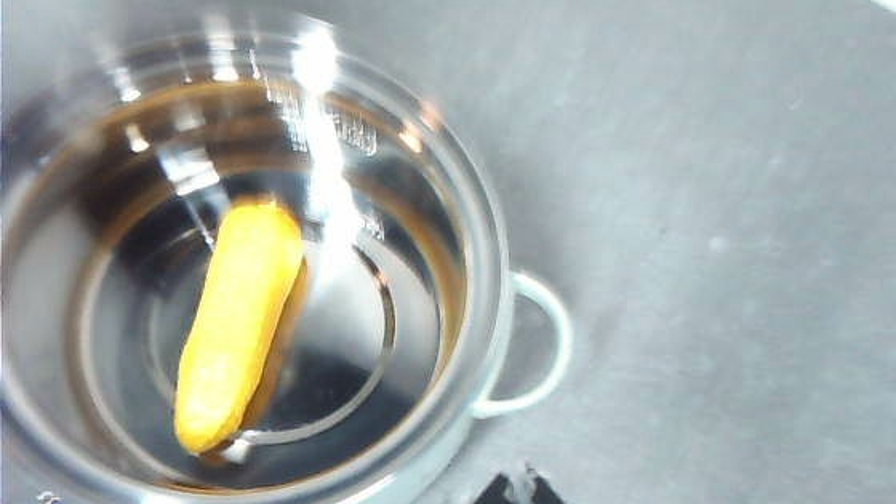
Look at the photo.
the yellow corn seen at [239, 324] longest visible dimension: 13 centimeters
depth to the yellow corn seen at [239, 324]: 35 centimeters
